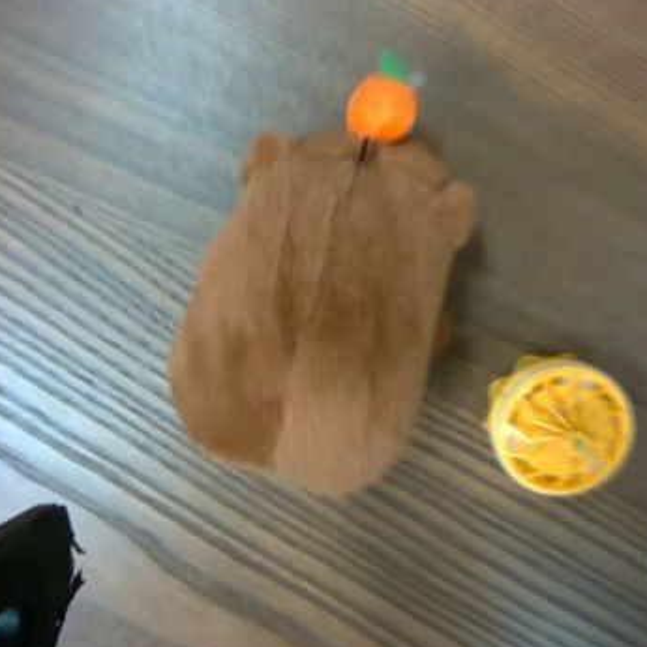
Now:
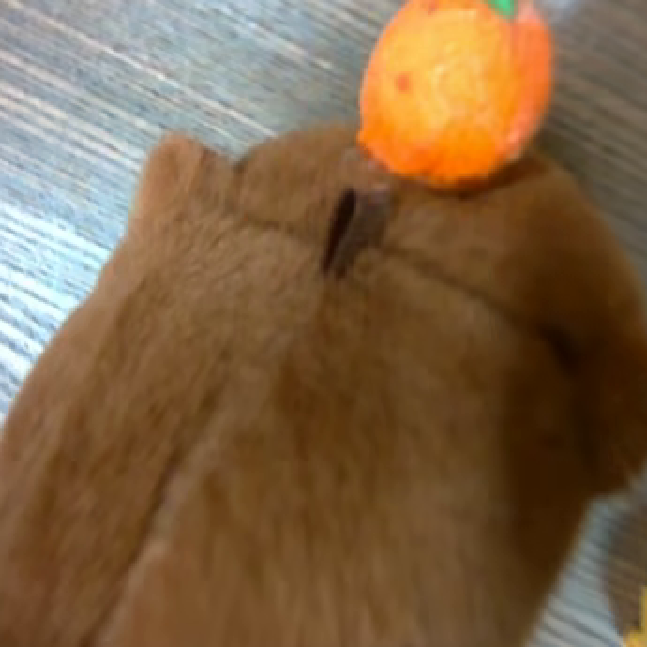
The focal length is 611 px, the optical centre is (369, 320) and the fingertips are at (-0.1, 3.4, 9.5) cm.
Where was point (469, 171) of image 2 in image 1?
[397, 135]
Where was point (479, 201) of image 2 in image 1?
[400, 146]
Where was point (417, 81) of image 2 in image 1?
[376, 105]
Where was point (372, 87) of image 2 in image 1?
[354, 109]
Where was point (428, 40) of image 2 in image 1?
[379, 92]
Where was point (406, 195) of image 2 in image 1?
[378, 143]
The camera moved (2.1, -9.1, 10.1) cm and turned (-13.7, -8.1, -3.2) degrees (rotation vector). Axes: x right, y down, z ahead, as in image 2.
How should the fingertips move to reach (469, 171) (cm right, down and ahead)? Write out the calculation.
Same point in image 1: (397, 135)
Lens distortion: small
Corrected for the turn = (397, 135) rotated by (13.7, 8.1, 3.2) degrees = (509, -42)
Shift in y = -42 - 171 = -213 px
Pixels from centre = -42 - 320 = -362 px
Depth = (focal length · move down - pixels from centre · move ahead) / shift = (611 · (-9.1) - (-362) · 10.1) / (-213) = (-5560.1 - (-3656.2)) / (-213) = -1903.9 / (-213) = 8.9 cm
Right of the camera = (x - centre x) · depth / focal length = (469 - 369) · 8.9 / 611 = 1.5 cm
Down from the camera = (y - centre y) · depth / focal length = (171 - 320) · 8.9 / 611 = -2.2 cm
Offset = (right, down, depth) - fingertips = (1.5, -2.2, 8.9) - (-0.1, 3.4, 9.5) = (1.6, -5.6, -0.6) cm
Between the fingers? no
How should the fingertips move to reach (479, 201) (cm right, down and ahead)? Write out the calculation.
Same point in image 1: (400, 146)
Lens distortion: small
Corrected for the turn = (400, 146) rotated by (13.7, 8.1, 3.2) degrees = (512, -28)
Shift in y = -28 - 201 = -229 px
Pixels from centre = -28 - 320 = -348 px
Depth = (focal length · move down - pixels from centre · move ahead) / shift = (611 · (-9.1) - (-348) · 10.1) / (-229) = (-5560.1 - (-3514.8)) / (-229) = -2045.3 / (-229) = 8.9 cm
Right of the camera = (x - centre x) · depth / focal length = (479 - 369) · 8.9 / 611 = 1.6 cm
Down from the camera = (y - centre y) · depth / focal length = (201 - 320) · 8.9 / 611 = -1.7 cm
Offset = (right, down, depth) - fingertips = (1.6, -1.7, 8.9) - (-0.1, 3.4, 9.5) = (1.7, -5.1, -0.6) cm
Between the fingers? no
